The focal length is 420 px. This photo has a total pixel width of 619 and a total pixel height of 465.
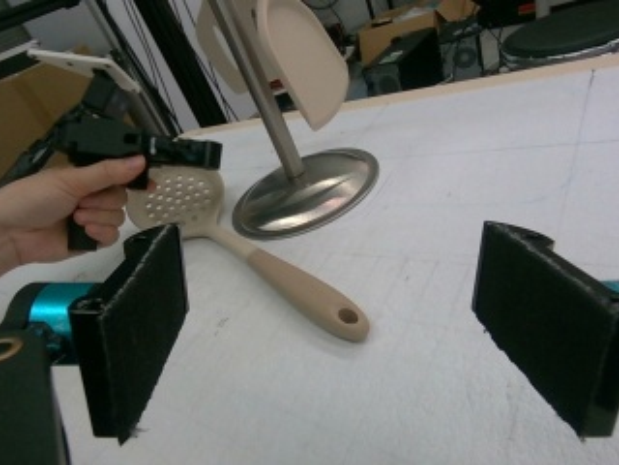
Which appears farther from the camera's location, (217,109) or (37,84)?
(37,84)

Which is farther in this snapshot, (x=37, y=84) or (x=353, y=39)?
(x=353, y=39)

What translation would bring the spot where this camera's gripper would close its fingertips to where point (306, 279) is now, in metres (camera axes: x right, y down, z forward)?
(-0.005, 0.023, 0.150)

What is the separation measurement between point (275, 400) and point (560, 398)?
16.3 cm

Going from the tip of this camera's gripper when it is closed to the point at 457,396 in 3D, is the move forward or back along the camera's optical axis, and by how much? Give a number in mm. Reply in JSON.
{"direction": "forward", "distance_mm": 75}

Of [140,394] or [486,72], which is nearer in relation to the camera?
[140,394]

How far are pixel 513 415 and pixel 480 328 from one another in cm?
4.7

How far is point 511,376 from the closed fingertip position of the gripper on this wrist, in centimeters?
12.6

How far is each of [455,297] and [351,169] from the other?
0.180m

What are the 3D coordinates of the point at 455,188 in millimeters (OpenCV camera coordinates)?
(107, -32, 315)

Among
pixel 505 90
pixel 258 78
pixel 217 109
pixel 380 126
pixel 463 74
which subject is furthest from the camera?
pixel 463 74

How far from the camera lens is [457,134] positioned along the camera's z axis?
0.381 metres

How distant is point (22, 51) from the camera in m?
1.960

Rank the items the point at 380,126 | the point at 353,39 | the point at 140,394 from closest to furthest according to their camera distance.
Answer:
the point at 140,394, the point at 380,126, the point at 353,39

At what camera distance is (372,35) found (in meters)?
2.654

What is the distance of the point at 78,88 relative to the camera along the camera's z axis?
6.388 feet

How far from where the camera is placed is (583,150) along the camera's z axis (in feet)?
0.972

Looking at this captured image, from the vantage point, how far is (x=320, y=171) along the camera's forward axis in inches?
15.40

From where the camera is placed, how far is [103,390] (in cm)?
6.4

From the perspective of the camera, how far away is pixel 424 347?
8.41 inches

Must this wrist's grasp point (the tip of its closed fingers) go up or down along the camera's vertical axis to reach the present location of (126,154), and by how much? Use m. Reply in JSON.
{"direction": "up", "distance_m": 0.070}

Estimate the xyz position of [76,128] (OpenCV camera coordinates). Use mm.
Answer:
(-187, -83, 326)

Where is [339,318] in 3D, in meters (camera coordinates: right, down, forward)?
(0.016, 0.048, 0.234)

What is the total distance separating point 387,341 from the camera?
0.737 ft

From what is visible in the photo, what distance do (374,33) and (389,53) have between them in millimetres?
968

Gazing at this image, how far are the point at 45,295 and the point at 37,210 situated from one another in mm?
291

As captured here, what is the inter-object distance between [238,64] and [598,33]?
996 millimetres
